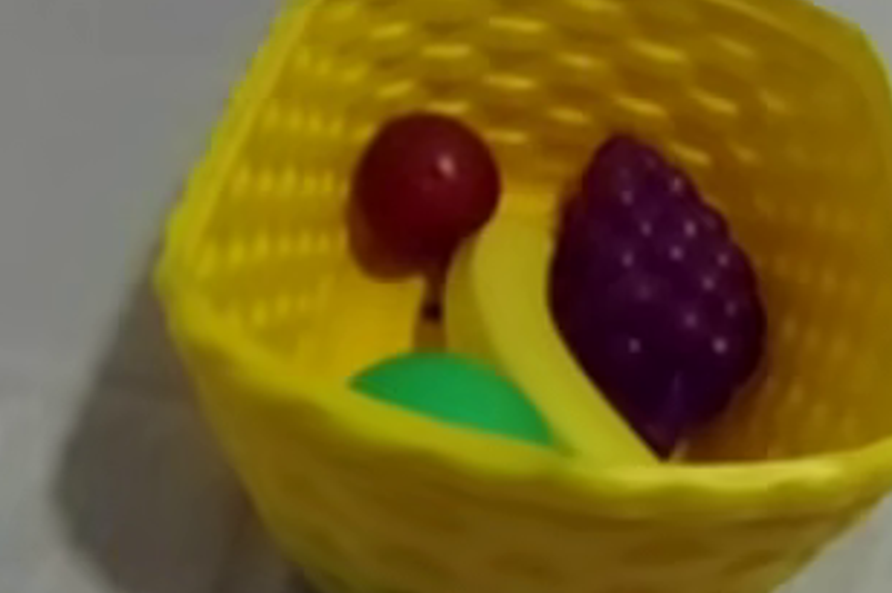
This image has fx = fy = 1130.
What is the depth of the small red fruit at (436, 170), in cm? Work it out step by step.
Actual size ≈ 4.9 cm
Edge pixels: (374, 233), (473, 134)
Size in pixels = √((473 − 374)² + (233 − 134)²) = 140 px
Depth = focal length × actual size / size in pixels = 1130 × 4.9 / 140 = 39.5 cm
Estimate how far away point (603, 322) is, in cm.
33.9
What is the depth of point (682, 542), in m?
0.22
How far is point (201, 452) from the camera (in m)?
0.34
